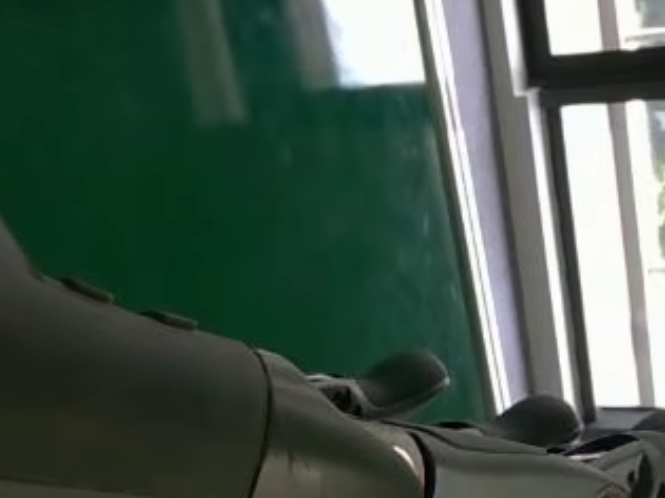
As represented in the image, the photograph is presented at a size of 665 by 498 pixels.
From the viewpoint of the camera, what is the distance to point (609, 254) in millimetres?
2153

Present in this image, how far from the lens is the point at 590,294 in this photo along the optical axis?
2212mm

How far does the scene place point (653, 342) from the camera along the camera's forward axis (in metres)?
2.173

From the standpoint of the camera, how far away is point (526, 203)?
2043mm

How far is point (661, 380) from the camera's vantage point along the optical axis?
218.6 cm

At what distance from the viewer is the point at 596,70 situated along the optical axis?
198.5cm

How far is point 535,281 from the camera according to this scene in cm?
208.6
